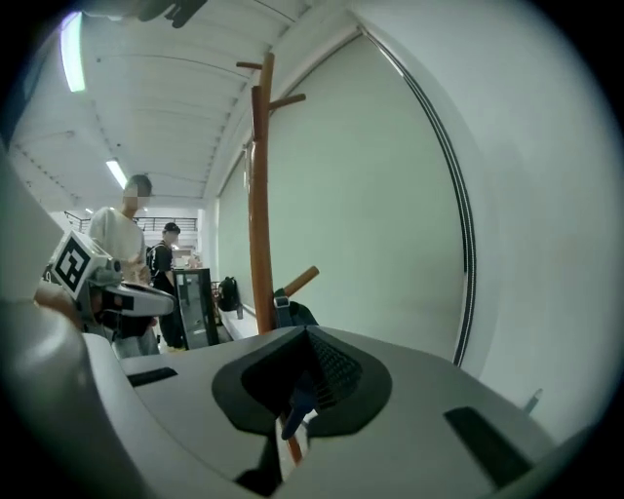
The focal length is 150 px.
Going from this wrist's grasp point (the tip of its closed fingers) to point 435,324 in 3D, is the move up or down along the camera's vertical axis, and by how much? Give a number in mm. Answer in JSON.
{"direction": "down", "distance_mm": 221}

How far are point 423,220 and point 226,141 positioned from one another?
227.6cm

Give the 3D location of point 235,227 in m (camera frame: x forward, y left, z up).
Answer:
(1.787, 1.015, 0.282)

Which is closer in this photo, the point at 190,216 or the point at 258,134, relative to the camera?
the point at 258,134

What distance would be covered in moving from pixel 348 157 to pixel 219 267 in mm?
2919

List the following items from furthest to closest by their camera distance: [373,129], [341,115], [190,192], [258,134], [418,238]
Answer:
[190,192]
[341,115]
[373,129]
[418,238]
[258,134]

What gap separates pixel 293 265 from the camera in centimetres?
92.4

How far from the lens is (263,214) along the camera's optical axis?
0.660 feet

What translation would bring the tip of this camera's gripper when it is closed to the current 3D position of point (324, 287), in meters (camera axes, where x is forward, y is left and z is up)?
(0.657, -0.066, -0.153)

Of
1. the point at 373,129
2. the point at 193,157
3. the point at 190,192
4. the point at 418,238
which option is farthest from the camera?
the point at 190,192

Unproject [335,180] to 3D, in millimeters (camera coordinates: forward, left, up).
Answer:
(687, -113, 339)

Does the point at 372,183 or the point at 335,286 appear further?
the point at 335,286

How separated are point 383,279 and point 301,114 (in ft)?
3.844

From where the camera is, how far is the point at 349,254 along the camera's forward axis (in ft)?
2.153

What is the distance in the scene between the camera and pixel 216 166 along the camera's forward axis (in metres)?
1.963

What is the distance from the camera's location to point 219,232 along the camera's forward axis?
8.139ft

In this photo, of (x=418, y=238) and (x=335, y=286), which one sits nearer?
(x=418, y=238)

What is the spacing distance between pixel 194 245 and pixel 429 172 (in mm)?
7261

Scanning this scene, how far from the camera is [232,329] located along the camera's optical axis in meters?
1.416

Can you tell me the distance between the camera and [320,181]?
2.470ft

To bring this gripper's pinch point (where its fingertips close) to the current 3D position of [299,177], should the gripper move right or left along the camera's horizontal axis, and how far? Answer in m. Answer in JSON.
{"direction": "left", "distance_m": 0.076}

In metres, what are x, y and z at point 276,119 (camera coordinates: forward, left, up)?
(1.050, 0.330, 1.167)

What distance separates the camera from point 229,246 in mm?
2011

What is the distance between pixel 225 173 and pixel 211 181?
704 mm

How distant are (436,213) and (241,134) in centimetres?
197.2

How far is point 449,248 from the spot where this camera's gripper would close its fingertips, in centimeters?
54.6

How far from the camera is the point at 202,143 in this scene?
1.503m
